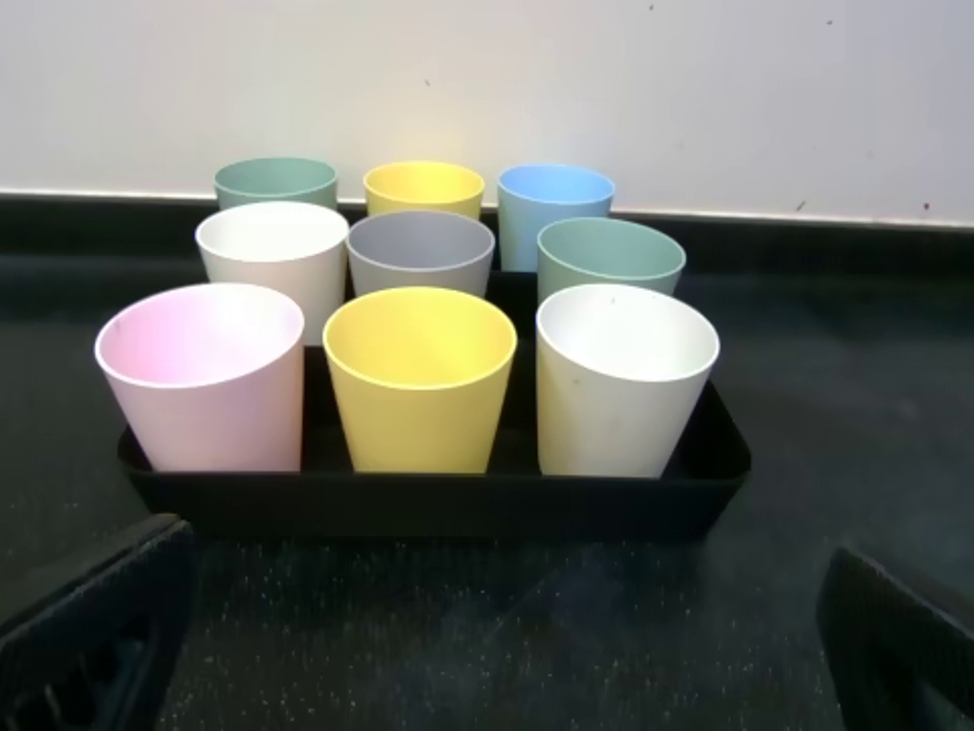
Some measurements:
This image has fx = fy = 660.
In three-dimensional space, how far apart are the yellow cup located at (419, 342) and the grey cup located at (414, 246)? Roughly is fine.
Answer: ~4 in.
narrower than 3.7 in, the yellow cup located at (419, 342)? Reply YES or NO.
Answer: YES.
